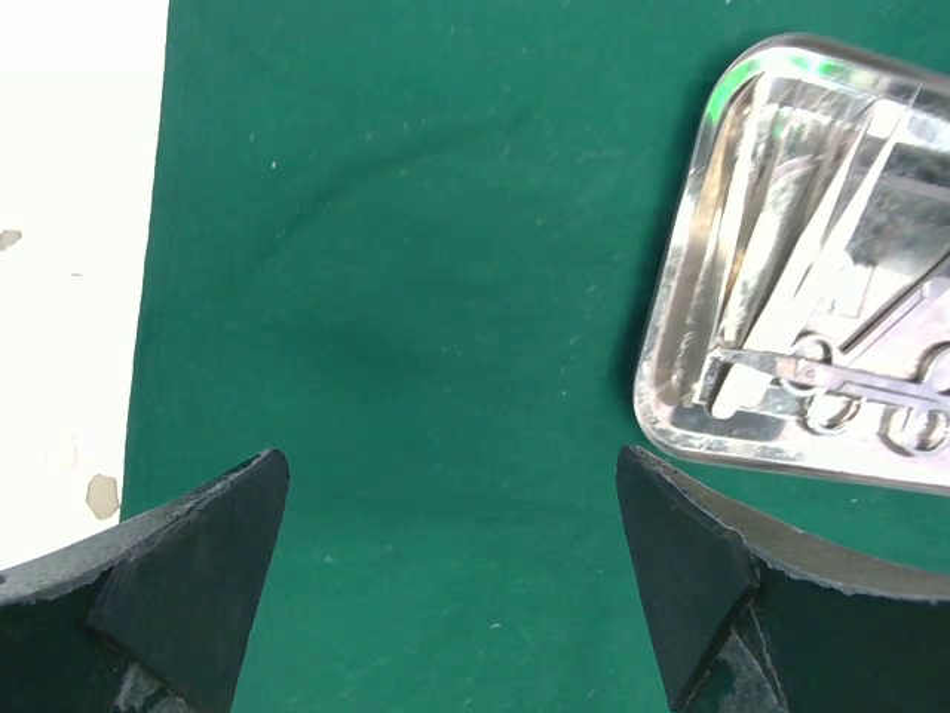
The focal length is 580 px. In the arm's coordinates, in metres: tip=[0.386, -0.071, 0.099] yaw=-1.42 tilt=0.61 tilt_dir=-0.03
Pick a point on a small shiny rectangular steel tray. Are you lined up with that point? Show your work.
Small shiny rectangular steel tray: pixel (809, 112)
Going straight down, the gripper lands at: (434, 376)
Error right in the picture ≈ 0.145 m
Error up in the picture ≈ 0.100 m
Picture right, in the arm's axes = (cos(yaw), sin(yaw)) = (cos(-1.42), sin(-1.42)) = (0.150, -0.989)
Picture up, in the arm's axes = (-sin(yaw), cos(yaw)) = (0.989, 0.150)
Move = error right × picture right + error up × picture up = 0.145 × (0.150, -0.989) + 0.100 × (0.989, 0.150) = (0.121, -0.128) m
New position = tip + move = (0.386, -0.071) + (0.121, -0.128) = (0.507, -0.199) m
Distance to move = √(0.121² + (-0.128)²) = 0.176 m
Lined up (within 0.02 m)? 0.176 ≥ 0.02, so no
